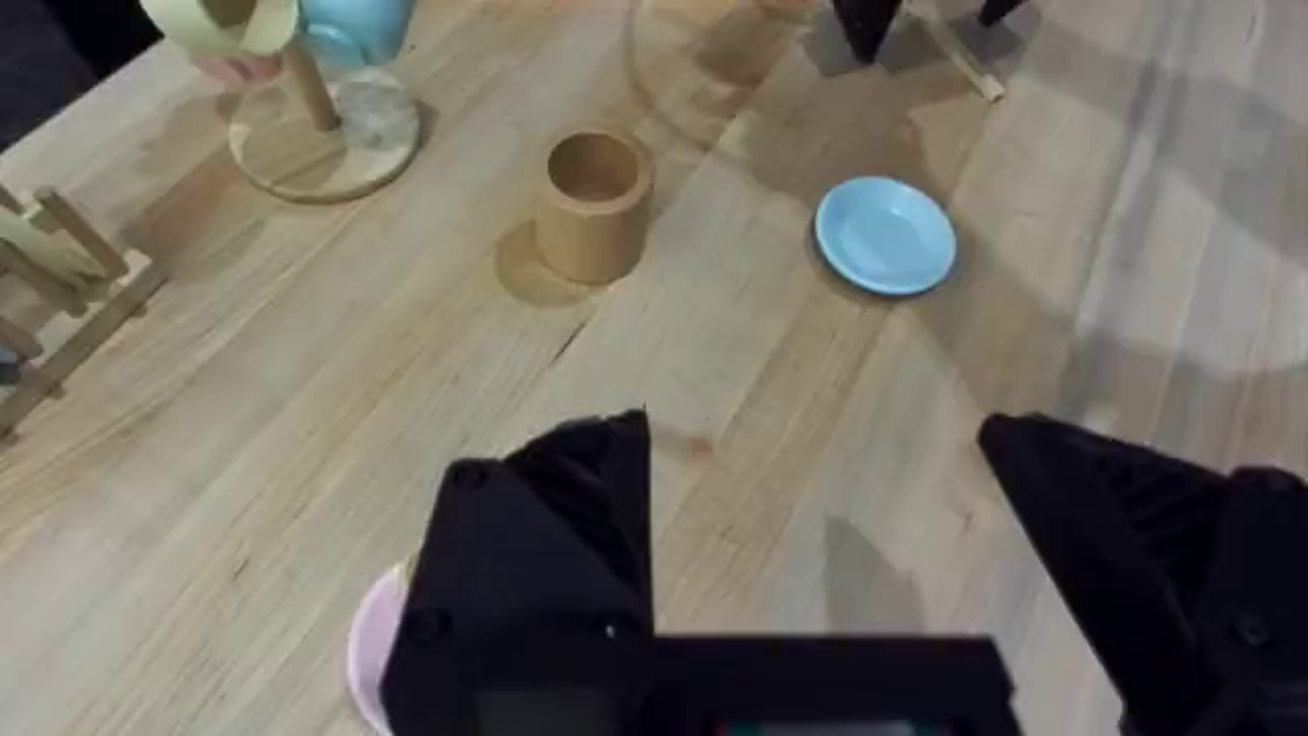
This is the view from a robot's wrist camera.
Q: What's the light blue plate seen at (888, 244)'s width? Roughly is fine.
A: 8 centimeters
Q: Work out how far the pink plate seen at (375, 626) is from the camera's viewpoint. Roughly is fine.
A: 30 centimeters
Q: How much distance separates the camera from the light blue plate seen at (888, 244)? Roughly is fine.
A: 42 centimeters
